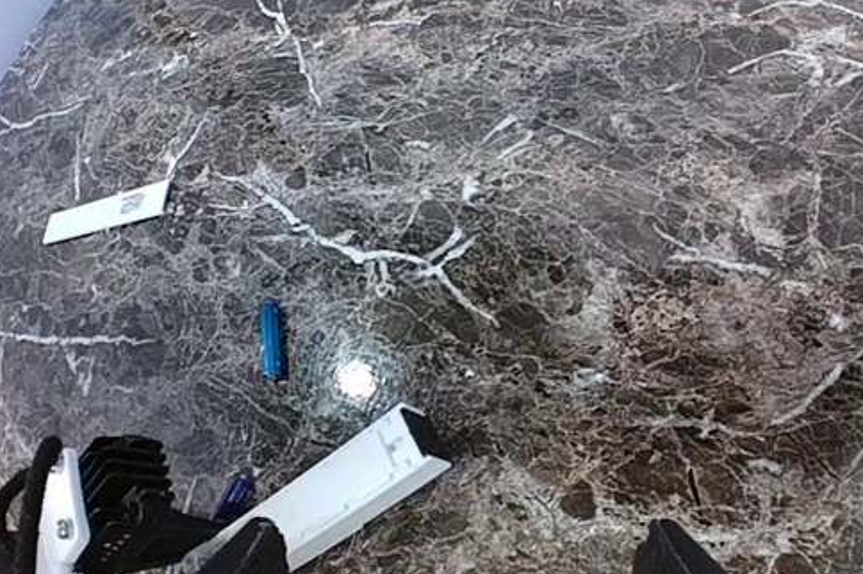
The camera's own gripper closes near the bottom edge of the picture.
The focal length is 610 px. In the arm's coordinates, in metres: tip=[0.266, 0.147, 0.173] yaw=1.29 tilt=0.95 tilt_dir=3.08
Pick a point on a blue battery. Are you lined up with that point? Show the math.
Blue battery: at (270, 309)
Spot straight below the gripper: (578, 537)
Offset right in the image ≈ -0.159 m
Offset up in the image ≈ 0.119 m
Image right, in the arm's axes = (cos(yaw), sin(yaw)) = (cos(1.29), sin(1.29)) = (0.277, 0.961)
Image up, in the arm's axes = (-sin(yaw), cos(yaw)) = (-0.961, 0.277)
Move = offset right × image right + offset up × image up = -0.159 × (0.277, 0.961) + 0.119 × (-0.961, 0.277) = (-0.158, -0.120) m
New position = tip + move = (0.266, 0.147) + (-0.158, -0.120) = (0.108, 0.027) m
Distance to move = √((-0.158)² + (-0.120)²) = 0.198 m
Lined up (within 0.02 m)? 0.198 ≥ 0.02, so no
